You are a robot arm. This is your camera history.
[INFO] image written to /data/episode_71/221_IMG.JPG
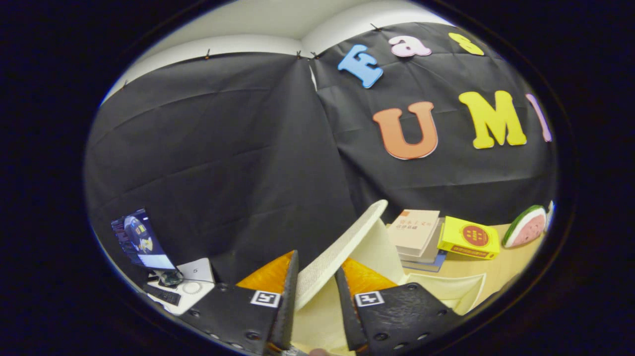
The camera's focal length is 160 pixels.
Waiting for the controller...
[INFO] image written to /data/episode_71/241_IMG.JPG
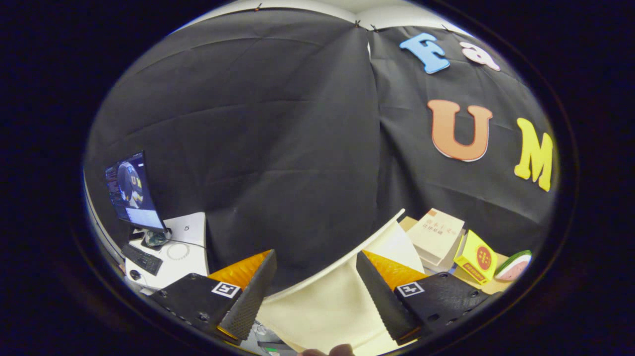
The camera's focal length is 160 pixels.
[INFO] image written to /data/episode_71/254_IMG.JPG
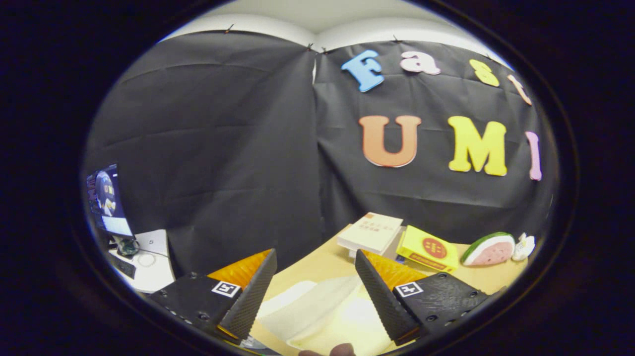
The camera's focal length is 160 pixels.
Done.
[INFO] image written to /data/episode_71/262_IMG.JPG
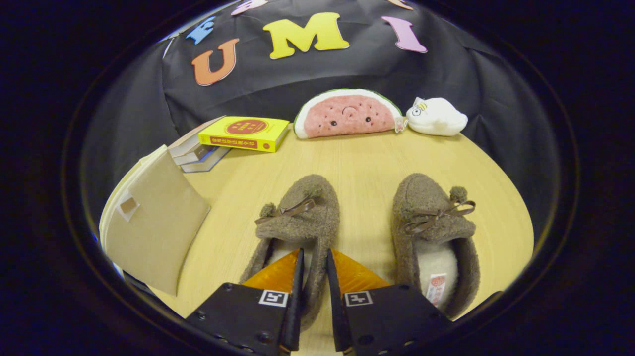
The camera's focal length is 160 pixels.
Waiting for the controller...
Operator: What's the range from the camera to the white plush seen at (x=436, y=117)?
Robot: Around 0.324 m.
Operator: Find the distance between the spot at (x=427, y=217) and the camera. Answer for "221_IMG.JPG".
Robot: It's roughly 0.510 m from the lens.
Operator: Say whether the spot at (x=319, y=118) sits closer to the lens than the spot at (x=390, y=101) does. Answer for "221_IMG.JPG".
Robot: no
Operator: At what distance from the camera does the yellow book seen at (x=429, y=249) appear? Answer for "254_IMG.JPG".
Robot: About 0.392 m from the camera.
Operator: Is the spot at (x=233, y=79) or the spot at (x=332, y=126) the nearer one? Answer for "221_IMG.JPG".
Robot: The spot at (x=233, y=79) is nearer the lens.
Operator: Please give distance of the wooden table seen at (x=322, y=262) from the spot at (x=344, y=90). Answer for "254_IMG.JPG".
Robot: Approximately 1.084 m.
